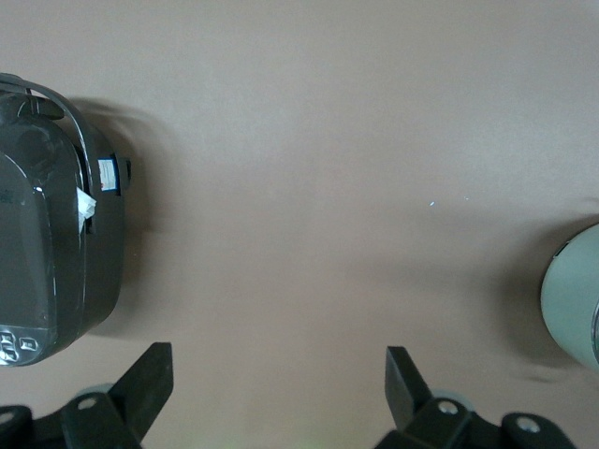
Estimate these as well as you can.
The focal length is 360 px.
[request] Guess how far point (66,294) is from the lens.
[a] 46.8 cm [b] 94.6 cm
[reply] [a]
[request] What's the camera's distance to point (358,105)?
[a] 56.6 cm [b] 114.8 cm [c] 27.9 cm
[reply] [a]
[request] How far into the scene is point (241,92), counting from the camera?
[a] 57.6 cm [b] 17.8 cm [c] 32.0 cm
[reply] [a]
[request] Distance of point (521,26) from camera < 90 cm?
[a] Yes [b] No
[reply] [a]
